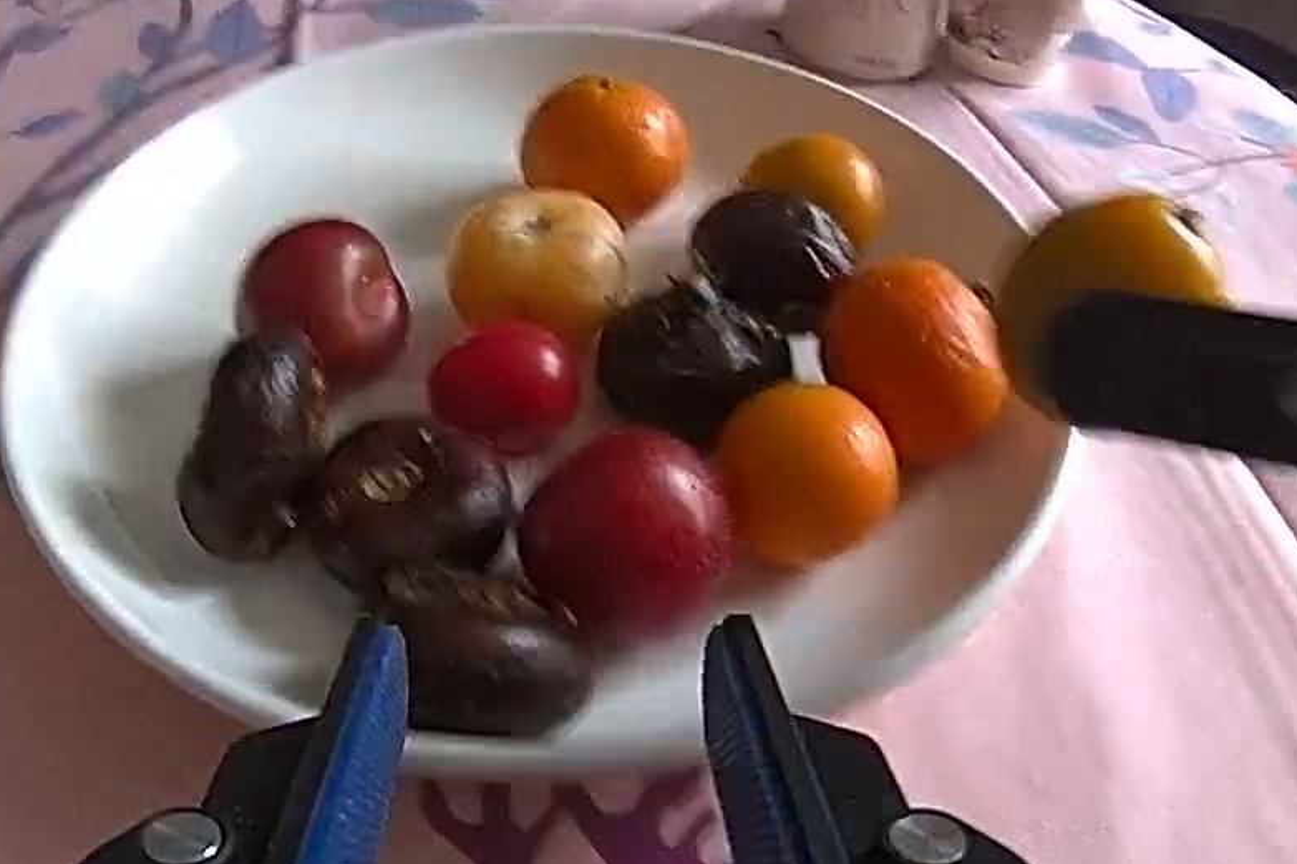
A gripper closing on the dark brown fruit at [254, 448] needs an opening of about 2.4 centimetres.
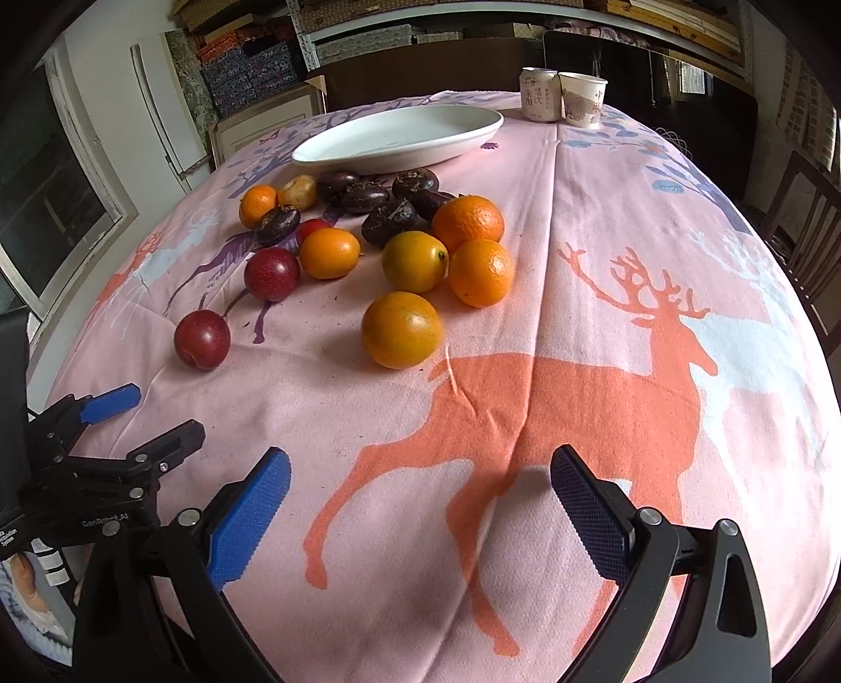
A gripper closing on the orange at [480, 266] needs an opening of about 3.3 centimetres.
